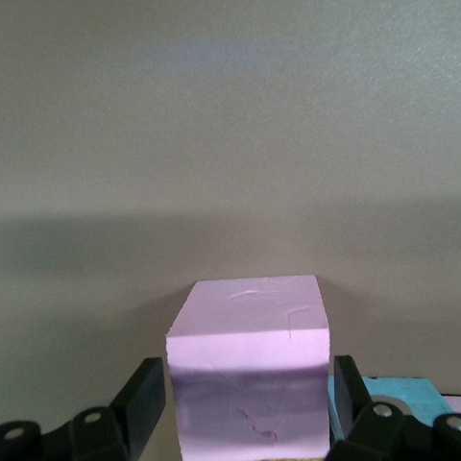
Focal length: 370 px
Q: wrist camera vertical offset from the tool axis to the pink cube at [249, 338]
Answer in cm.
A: 2.2 cm up
